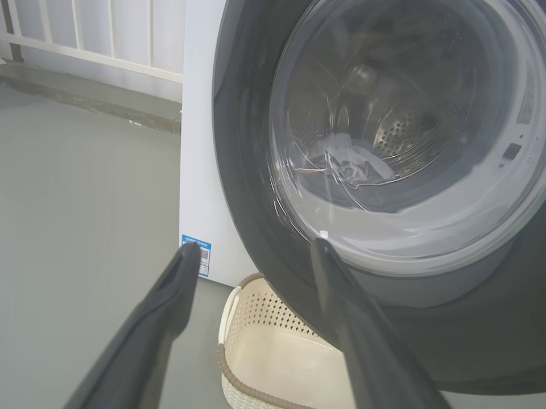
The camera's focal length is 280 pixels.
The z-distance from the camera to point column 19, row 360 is 17 inches.
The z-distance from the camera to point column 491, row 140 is 15 inches.
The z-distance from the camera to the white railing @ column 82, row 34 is 41 inches.
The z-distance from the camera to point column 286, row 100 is 15 inches.
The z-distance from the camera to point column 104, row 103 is 42 inches.
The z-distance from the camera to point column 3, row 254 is 22 inches.
